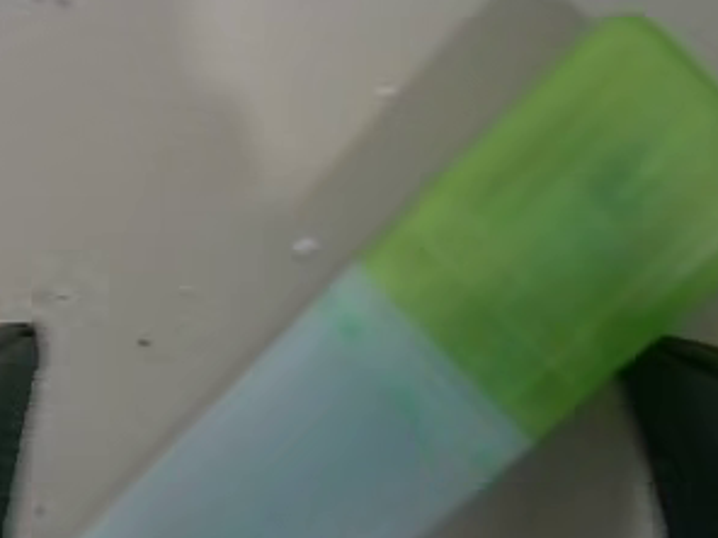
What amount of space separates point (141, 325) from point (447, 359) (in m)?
0.041

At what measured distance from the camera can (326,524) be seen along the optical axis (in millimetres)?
98

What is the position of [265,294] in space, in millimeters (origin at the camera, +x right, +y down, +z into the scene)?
(-11, 3, 112)

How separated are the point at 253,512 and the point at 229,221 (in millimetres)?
33

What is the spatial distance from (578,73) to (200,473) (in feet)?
0.183

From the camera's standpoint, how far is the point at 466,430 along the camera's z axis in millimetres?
92

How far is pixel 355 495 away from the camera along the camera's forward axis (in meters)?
0.096

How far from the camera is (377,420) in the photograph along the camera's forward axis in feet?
0.310

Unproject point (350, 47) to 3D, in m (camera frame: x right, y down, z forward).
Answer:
(-0.001, -0.024, 0.106)

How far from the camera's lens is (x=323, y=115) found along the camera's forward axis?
10.8 centimetres

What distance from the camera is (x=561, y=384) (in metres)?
0.090

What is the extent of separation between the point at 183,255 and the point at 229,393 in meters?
0.019

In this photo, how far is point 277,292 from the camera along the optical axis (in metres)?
0.111

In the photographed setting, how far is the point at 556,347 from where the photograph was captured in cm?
8.9

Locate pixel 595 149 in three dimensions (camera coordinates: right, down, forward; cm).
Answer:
(2.0, -1.1, 8.6)

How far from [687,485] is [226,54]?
6.5 cm

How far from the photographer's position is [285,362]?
0.099 m

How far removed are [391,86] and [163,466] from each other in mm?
49
